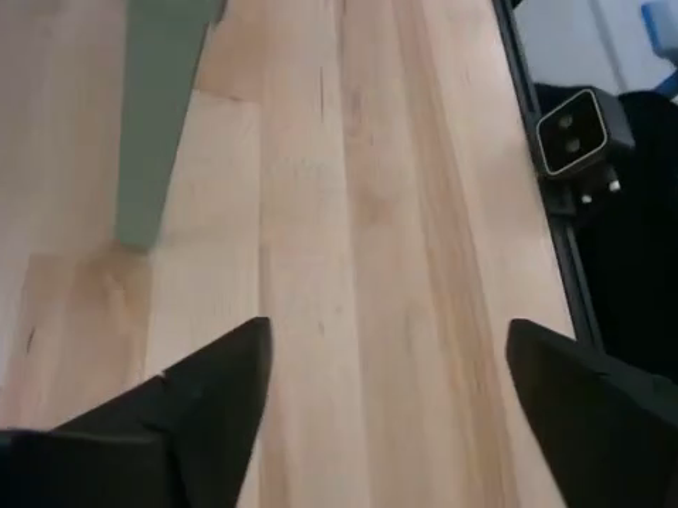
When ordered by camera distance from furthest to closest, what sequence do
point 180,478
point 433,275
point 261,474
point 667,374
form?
point 667,374
point 433,275
point 261,474
point 180,478

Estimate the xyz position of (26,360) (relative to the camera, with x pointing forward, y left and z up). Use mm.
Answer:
(162, 110, -37)

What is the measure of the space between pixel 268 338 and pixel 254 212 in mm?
123

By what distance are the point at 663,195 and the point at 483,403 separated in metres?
0.52

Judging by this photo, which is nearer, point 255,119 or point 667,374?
point 255,119

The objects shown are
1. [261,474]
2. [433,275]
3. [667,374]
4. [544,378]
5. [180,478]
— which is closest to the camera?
[180,478]

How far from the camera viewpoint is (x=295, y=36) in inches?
10.53

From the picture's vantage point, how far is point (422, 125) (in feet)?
0.92

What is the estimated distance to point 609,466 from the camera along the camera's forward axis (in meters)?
0.07

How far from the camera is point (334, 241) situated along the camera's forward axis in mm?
228

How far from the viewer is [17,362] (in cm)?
16.0

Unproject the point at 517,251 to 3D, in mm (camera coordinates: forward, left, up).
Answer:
(274, -108, 2)

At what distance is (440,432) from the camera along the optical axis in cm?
21.2

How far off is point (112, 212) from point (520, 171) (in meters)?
0.24

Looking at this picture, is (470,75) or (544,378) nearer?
(544,378)

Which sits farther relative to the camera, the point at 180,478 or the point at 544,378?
the point at 544,378

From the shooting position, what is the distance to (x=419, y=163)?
0.27m

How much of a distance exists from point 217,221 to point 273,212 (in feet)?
0.09

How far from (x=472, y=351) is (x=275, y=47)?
0.649ft

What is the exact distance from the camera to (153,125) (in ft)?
0.37

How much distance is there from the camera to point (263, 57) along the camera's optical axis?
253 millimetres

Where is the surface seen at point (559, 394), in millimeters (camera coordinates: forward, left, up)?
(84, -41, -26)

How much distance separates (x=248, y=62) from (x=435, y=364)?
0.18 meters
